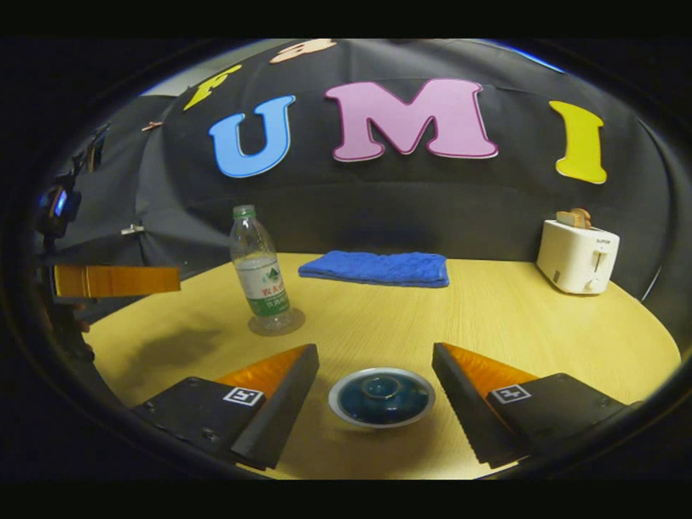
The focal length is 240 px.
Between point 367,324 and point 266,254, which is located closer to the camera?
point 266,254

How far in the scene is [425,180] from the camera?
50.3 centimetres

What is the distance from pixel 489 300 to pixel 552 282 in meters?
0.214

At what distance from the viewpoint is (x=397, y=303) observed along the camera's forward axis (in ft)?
1.340

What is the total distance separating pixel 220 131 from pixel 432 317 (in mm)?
867

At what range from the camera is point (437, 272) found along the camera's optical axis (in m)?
0.476

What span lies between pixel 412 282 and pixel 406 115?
1.462 ft

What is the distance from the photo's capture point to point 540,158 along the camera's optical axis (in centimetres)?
35.4

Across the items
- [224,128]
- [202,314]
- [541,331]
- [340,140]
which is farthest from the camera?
[224,128]

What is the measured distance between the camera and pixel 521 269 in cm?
47.6

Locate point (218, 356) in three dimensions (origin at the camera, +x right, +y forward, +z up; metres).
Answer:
(-0.199, 0.283, -0.162)

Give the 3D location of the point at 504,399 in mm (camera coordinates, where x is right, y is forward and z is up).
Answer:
(58, 56, -61)

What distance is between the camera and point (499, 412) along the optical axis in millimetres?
52

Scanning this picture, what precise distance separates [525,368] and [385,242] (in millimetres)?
502

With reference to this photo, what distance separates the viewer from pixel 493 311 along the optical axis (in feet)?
1.077

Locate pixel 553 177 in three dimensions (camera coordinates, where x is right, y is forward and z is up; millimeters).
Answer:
(498, 360, 239)

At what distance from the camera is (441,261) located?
544 millimetres

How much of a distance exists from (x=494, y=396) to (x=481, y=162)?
55.0 cm

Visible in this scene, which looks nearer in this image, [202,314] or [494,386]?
[494,386]

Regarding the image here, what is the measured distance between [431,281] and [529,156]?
16.83 inches

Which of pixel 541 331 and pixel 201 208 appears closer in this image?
pixel 541 331

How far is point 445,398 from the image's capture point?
179 mm

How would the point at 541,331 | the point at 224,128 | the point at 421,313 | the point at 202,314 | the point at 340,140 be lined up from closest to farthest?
the point at 541,331
the point at 421,313
the point at 202,314
the point at 340,140
the point at 224,128
